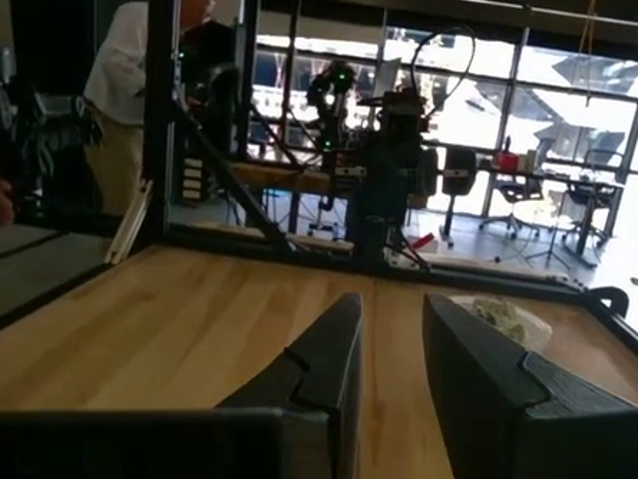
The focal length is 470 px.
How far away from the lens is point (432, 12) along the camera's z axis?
4.116m

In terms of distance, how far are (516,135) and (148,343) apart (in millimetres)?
4316

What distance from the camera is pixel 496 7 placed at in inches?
158.56

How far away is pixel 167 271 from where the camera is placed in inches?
27.23

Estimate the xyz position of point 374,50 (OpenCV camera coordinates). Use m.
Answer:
(0.518, -1.725, 4.234)

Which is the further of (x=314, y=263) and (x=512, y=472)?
(x=314, y=263)

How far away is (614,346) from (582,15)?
4423 mm

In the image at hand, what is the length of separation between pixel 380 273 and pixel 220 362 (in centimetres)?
36.3

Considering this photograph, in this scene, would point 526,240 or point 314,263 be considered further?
point 526,240

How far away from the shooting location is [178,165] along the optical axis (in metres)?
0.792

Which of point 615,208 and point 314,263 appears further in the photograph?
point 615,208

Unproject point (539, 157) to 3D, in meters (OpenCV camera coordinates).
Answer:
(2.034, -0.760, 4.133)

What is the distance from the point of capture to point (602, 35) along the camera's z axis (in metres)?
3.941

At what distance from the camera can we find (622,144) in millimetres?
4057

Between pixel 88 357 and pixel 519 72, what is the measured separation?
4.479 m

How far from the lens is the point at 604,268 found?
3650 millimetres

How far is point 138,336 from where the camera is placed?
1.638 feet
